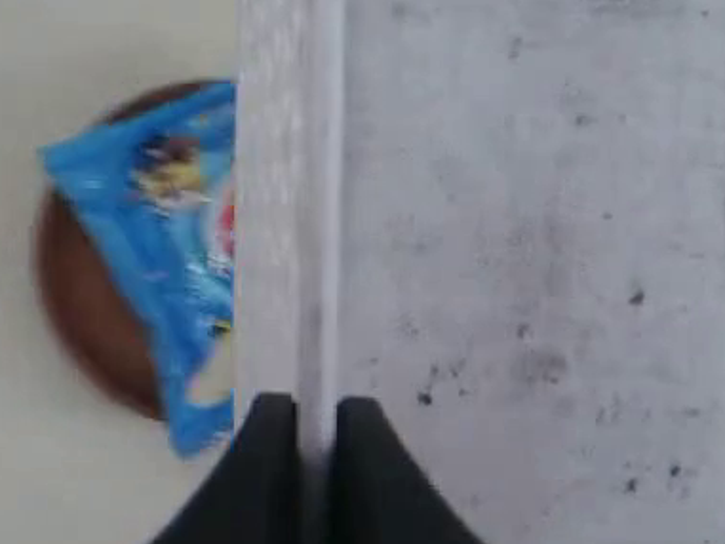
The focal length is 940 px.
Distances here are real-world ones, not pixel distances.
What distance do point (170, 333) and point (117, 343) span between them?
0.020m

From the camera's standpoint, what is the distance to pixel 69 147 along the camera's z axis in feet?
1.158

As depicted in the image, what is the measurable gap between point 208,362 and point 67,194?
0.084 metres

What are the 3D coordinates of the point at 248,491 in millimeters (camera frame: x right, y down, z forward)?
(-11, 21, 90)

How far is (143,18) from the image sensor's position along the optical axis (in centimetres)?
39.9

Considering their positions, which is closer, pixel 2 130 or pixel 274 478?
pixel 274 478

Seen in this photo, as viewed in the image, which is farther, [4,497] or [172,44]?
[172,44]

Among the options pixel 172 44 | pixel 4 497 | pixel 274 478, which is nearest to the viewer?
pixel 274 478

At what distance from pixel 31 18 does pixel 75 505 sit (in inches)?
7.83

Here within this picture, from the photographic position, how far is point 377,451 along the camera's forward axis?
0.101 metres

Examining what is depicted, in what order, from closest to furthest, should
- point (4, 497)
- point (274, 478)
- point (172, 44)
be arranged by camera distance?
point (274, 478) < point (4, 497) < point (172, 44)

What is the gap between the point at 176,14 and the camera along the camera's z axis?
0.405 metres

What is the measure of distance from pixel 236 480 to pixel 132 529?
0.275m

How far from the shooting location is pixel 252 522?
0.084 metres

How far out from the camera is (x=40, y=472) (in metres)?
0.341

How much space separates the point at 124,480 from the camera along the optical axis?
0.350 m

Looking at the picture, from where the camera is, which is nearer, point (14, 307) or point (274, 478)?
point (274, 478)

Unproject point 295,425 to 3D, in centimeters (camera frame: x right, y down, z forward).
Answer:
(-0.8, 1.7, 10.7)

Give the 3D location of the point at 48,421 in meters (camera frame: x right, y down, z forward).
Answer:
(-0.117, 0.056, 0.346)

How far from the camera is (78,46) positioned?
0.386 m

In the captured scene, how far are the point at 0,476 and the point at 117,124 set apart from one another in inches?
5.49

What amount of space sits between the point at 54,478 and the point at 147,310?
0.228ft

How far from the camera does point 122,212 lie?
14.03 inches
